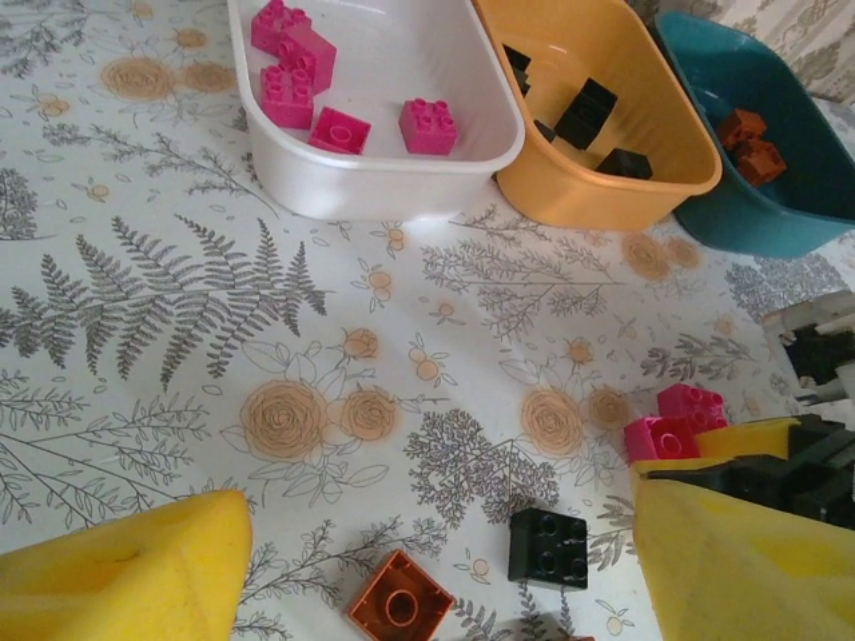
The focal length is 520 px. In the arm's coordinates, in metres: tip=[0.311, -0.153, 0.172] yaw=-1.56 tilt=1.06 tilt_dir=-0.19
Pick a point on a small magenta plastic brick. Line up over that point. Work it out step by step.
Small magenta plastic brick: at (286, 90)
Where the gripper would land: (317, 595)
Gap right in the image ≈ -0.057 m
Gap up in the image ≈ 0.280 m
Image right, in the arm's axes = (cos(yaw), sin(yaw)) = (cos(-1.56), sin(-1.56)) = (0.011, -1.000)
Image up, in the arm's axes = (-sin(yaw), cos(yaw)) = (1.000, 0.011)
Move = gap right × image right + gap up × image up = -0.057 × (0.011, -1.000) + 0.280 × (1.000, 0.011) = (0.279, 0.060) m
Goal = tip + move = (0.311, -0.153) + (0.279, 0.060) = (0.590, -0.093) m
Length of the move = √(0.279² + 0.060²) = 0.285 m
Lined up to begin with (within 0.02 m)? 0.285 ≥ 0.02, so no
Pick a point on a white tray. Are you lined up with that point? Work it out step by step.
White tray: at (405, 50)
Where the gripper would land: (317, 595)
Gap right in the image ≈ 0.022 m
Gap up in the image ≈ 0.386 m
Image right, in the arm's axes = (cos(yaw), sin(yaw)) = (cos(-1.56), sin(-1.56)) = (0.011, -1.000)
Image up, in the arm's axes = (-sin(yaw), cos(yaw)) = (1.000, 0.011)
Move = gap right × image right + gap up × image up = 0.022 × (0.011, -1.000) + 0.386 × (1.000, 0.011) = (0.386, -0.018) m
Goal = tip + move = (0.311, -0.153) + (0.386, -0.018) = (0.697, -0.171) m
Length of the move = √(0.386² + (-0.018)²) = 0.386 m
Lined up (within 0.02 m)? 0.386 ≥ 0.02, so no
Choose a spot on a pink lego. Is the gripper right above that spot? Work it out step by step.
Pink lego: at (425, 123)
Where the gripper would land: (317, 595)
Gap right in the image ≈ 0.034 m
Gap up in the image ≈ 0.277 m
Image right, in the arm's axes = (cos(yaw), sin(yaw)) = (cos(-1.56), sin(-1.56)) = (0.011, -1.000)
Image up, in the arm's axes = (-sin(yaw), cos(yaw)) = (1.000, 0.011)
Move = gap right × image right + gap up × image up = 0.034 × (0.011, -1.000) + 0.277 × (1.000, 0.011) = (0.277, -0.031) m
Goal = tip + move = (0.311, -0.153) + (0.277, -0.031) = (0.588, -0.184) m
Length of the move = √(0.277² + (-0.031)²) = 0.279 m
Lined up (within 0.02 m)? 0.279 ≥ 0.02, so no
